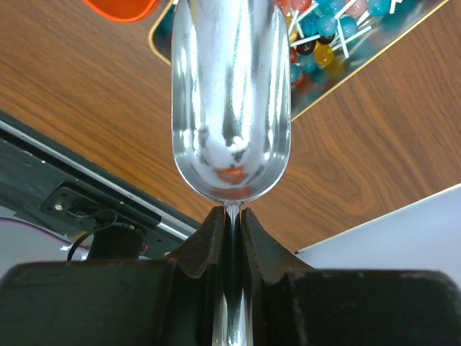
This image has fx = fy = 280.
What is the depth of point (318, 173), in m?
0.33
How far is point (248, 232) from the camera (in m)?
0.10
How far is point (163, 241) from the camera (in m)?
0.42
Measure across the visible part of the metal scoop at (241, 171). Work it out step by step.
Physical size ≈ 4.8 cm
Edges: (180, 172), (283, 171)
Size in the image = √((283 − 180)² + (172 − 171)²) = 103 px
